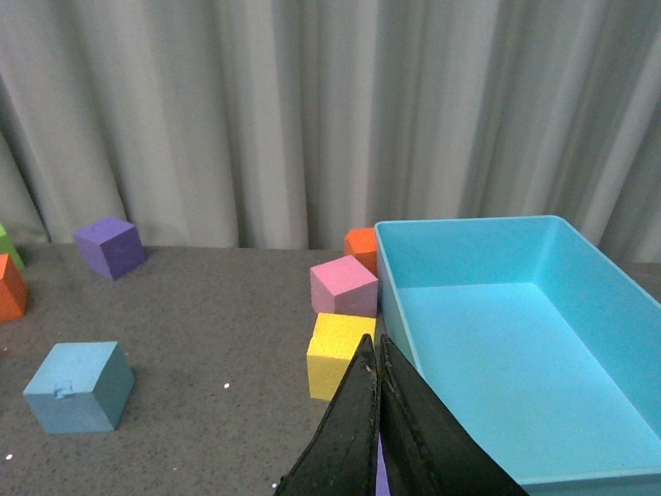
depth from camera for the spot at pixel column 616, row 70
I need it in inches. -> 21.8 in
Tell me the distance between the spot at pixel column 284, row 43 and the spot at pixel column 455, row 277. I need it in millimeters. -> 376 mm
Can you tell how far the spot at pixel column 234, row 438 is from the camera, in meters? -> 0.375 m
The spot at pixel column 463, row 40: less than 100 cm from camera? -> Yep
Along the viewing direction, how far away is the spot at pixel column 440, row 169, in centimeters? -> 61.6 cm
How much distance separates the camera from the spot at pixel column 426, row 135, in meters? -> 0.609 m
